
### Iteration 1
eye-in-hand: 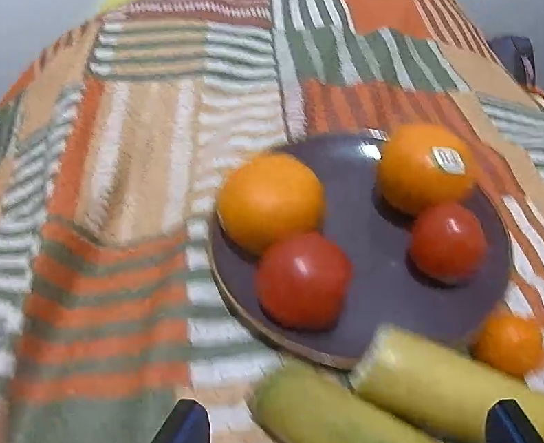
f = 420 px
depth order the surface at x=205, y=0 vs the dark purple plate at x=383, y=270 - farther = surface at x=205, y=0

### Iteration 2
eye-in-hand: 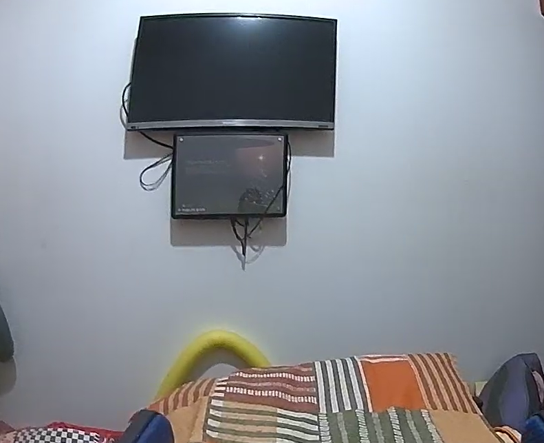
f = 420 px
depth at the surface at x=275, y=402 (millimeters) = 719
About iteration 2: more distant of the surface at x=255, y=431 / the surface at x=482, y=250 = surface at x=482, y=250
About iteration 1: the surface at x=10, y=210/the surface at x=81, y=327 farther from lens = surface at x=10, y=210
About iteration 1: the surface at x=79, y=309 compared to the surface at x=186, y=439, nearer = surface at x=186, y=439
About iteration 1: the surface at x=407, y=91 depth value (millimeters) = 422
